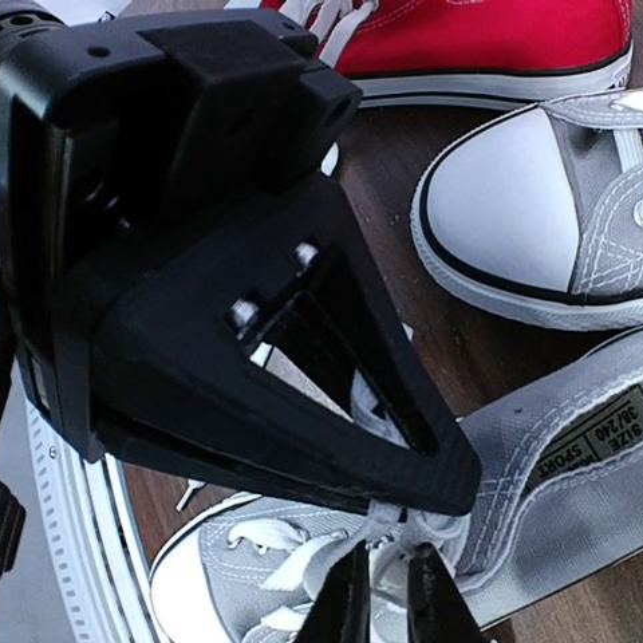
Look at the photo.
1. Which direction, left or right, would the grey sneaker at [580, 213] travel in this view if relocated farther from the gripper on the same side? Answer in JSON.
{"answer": "right"}
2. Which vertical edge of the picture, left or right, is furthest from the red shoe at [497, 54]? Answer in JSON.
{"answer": "left"}
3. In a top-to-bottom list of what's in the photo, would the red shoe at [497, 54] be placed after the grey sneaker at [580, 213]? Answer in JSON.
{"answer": "no"}
